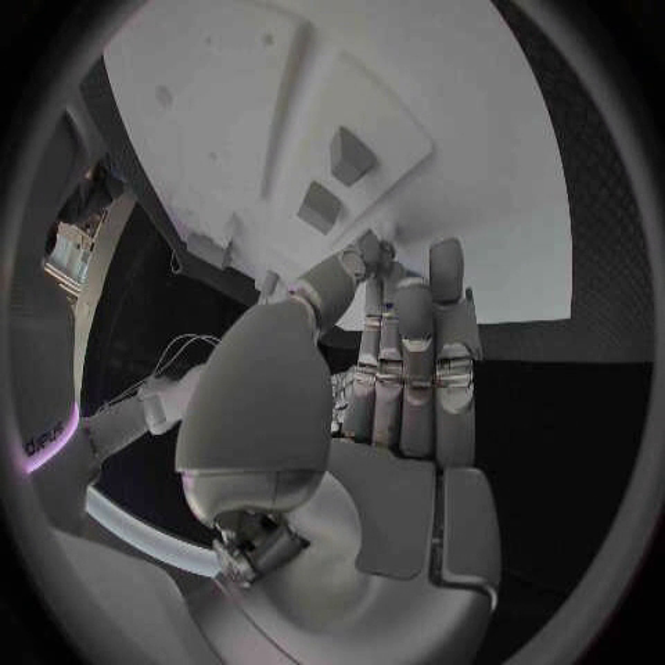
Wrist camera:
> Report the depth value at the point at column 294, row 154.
Looks like 8.3 centimeters.
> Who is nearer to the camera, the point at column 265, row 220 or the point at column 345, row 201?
The point at column 345, row 201, it seems.
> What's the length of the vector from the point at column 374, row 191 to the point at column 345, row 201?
~2.0 centimeters
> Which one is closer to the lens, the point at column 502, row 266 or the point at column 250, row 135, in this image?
The point at column 250, row 135.
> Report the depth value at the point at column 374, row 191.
It's 8.9 centimeters away.
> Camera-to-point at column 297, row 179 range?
About 9.8 centimeters from the camera.
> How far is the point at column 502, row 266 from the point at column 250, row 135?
Somewhere around 17.2 centimeters.
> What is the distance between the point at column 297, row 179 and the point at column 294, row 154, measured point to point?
They're about 1.5 centimeters apart.
